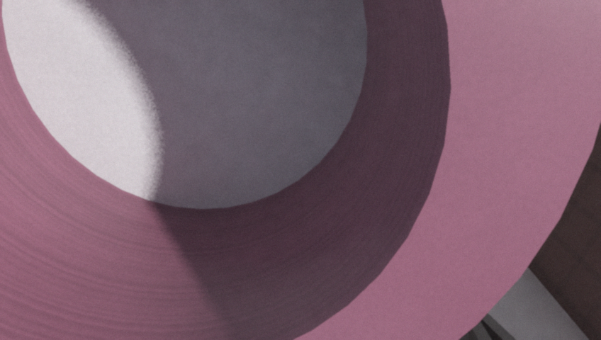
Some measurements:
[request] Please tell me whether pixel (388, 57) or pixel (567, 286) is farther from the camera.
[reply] Looks like pixel (567, 286).
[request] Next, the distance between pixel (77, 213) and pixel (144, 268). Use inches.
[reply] Estimated: 0.8 inches.
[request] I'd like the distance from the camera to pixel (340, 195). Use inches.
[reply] Looks like 3.2 inches.
